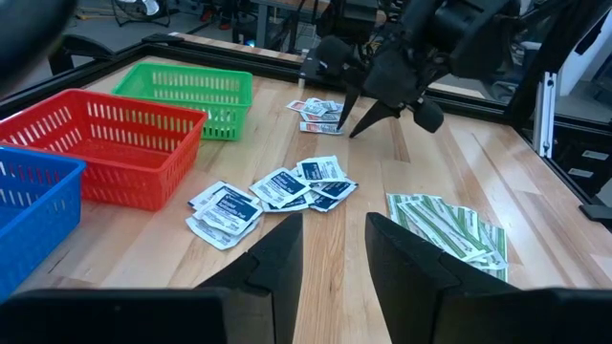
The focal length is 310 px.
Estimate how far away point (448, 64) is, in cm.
31.3
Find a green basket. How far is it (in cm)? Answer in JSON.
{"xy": [208, 90], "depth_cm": 44.9}
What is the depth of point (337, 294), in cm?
24.4
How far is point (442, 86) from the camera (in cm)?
68.7
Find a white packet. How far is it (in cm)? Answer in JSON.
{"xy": [281, 186], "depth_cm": 33.2}
